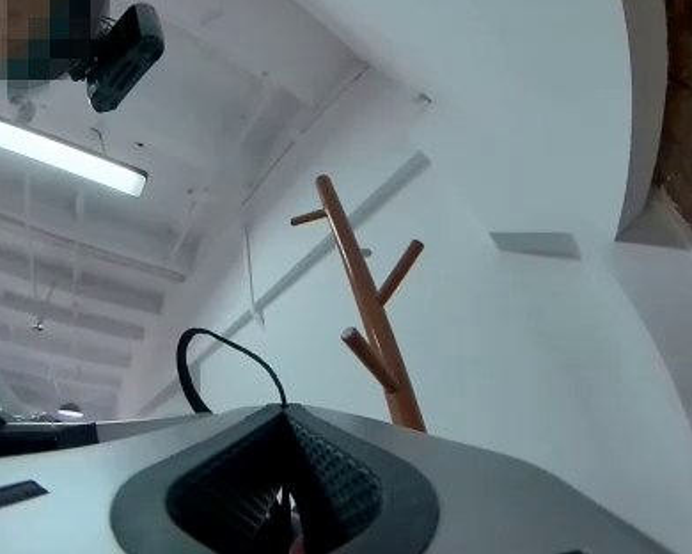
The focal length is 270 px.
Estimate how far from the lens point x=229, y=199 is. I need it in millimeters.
2198mm

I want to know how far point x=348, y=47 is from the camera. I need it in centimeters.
139.0cm

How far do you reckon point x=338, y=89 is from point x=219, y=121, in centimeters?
87.9cm

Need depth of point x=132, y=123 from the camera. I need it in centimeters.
138.0cm

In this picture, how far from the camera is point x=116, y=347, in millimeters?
3356mm

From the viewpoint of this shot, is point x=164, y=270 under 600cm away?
Yes

